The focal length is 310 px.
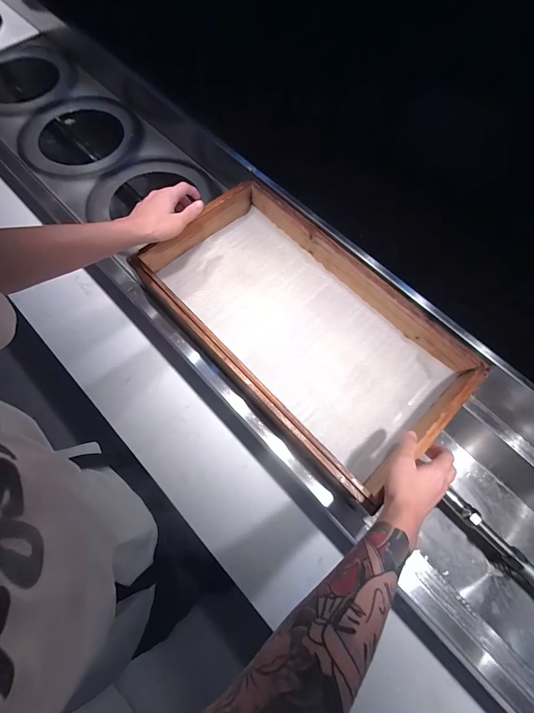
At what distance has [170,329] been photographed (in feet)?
1.96

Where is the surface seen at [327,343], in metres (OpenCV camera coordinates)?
(0.113, -0.024, 0.573)

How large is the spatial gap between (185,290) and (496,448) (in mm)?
824

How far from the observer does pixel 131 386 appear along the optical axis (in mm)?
674

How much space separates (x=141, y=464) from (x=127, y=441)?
0.06m

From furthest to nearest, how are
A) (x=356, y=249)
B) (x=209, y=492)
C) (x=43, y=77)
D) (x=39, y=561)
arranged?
(x=43, y=77) > (x=209, y=492) > (x=356, y=249) > (x=39, y=561)

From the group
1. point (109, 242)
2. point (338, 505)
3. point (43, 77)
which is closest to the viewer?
point (109, 242)

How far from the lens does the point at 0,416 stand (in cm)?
30.0

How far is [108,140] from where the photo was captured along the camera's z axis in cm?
81.6

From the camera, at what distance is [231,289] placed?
61.4 cm

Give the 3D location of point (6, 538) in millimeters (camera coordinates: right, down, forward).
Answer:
(-196, 136, 230)

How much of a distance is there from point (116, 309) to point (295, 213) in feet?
1.52

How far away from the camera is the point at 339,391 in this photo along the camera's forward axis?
54.4 cm

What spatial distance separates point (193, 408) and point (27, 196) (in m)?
0.68

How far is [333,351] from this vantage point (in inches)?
22.29

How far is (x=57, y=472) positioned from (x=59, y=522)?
5.9cm

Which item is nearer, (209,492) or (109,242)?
(109,242)

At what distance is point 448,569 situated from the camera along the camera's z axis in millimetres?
581

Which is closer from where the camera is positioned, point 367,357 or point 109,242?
point 109,242

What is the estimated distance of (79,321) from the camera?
2.334 ft

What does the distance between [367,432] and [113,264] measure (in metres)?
0.57

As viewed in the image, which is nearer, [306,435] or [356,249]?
[306,435]

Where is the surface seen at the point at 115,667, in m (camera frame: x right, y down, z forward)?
(-0.209, 0.429, 0.423)
